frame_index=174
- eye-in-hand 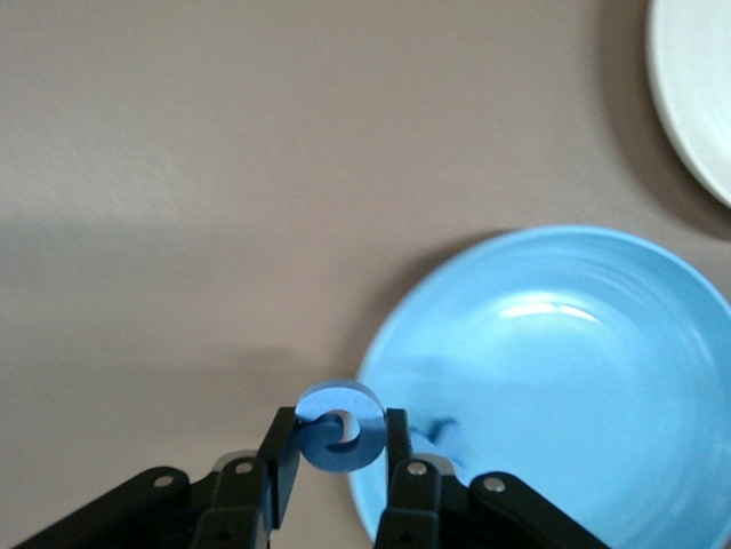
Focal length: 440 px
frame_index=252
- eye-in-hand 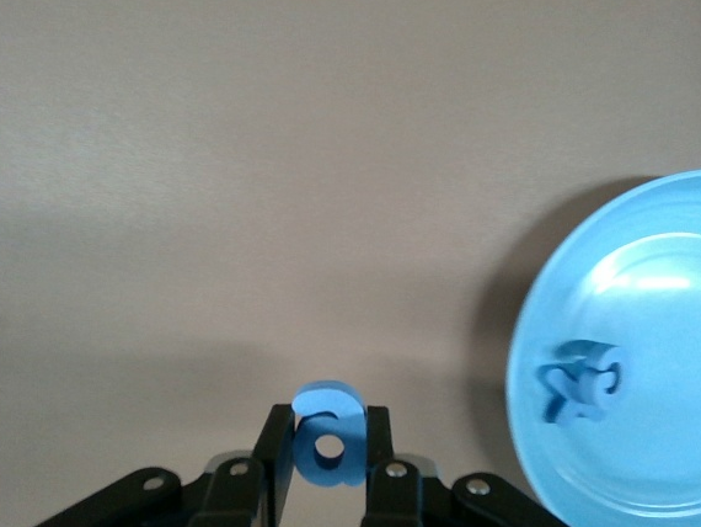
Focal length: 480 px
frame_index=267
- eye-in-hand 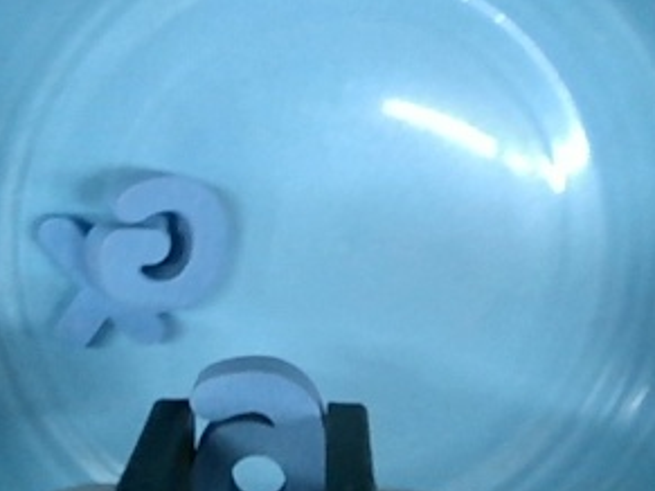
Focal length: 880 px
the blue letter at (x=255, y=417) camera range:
14.5 centimetres
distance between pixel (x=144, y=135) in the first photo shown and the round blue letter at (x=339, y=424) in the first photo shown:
16.2 centimetres
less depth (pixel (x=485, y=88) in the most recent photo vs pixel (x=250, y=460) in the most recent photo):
pixel (x=250, y=460) in the most recent photo
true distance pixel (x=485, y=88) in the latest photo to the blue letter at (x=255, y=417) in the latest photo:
11.2 centimetres
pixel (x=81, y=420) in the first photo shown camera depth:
21.7 centimetres
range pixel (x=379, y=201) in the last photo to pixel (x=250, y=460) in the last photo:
8.7 centimetres
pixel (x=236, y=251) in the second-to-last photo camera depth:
23.3 centimetres
